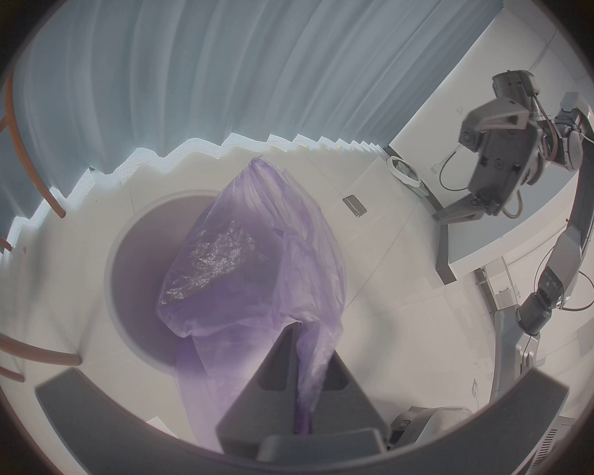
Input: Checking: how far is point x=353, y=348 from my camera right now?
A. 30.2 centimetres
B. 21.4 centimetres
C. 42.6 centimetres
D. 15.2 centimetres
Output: C
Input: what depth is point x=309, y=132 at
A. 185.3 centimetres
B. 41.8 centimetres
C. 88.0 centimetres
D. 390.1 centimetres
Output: C
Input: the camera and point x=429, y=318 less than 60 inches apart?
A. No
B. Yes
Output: B
